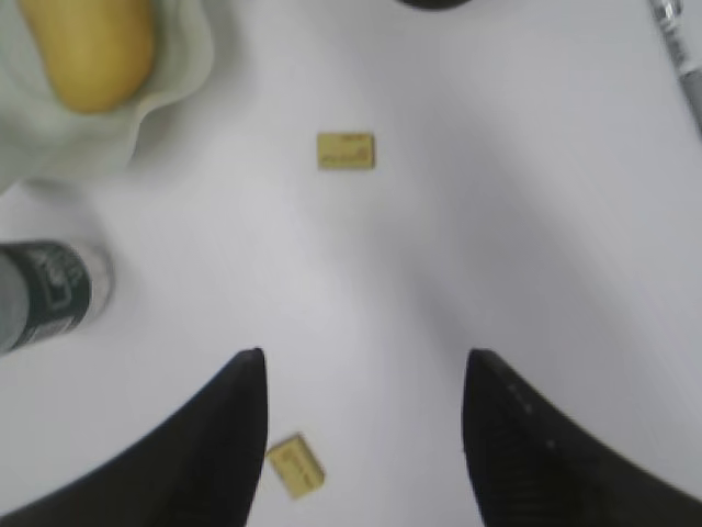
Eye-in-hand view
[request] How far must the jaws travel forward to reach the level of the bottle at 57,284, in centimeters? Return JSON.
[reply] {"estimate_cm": 15.0}
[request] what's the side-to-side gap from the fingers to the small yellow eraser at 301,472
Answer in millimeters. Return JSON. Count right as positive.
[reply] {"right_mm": -33}
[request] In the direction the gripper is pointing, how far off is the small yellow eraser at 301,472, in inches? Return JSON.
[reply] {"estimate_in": 5.9}
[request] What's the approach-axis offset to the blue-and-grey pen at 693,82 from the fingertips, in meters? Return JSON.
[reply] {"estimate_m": 0.216}
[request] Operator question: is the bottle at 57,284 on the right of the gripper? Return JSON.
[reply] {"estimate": false}
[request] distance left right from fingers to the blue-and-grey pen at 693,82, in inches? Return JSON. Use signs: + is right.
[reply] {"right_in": 7.4}
